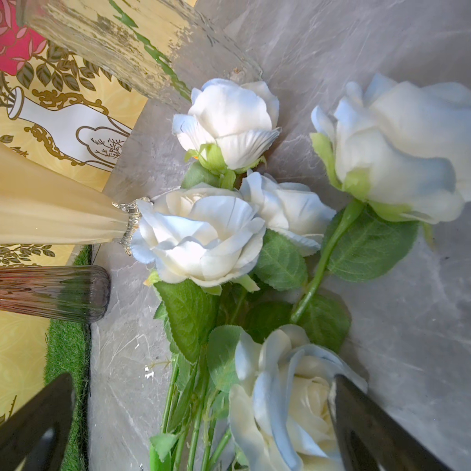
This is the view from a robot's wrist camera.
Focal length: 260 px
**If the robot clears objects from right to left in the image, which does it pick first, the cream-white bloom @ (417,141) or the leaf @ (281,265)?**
the cream-white bloom

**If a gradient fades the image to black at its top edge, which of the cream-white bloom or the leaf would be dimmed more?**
the cream-white bloom

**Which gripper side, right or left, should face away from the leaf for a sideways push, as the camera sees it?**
left

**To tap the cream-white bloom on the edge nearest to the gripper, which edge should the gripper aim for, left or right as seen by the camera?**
left

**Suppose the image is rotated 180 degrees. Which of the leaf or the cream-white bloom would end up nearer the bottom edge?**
the cream-white bloom

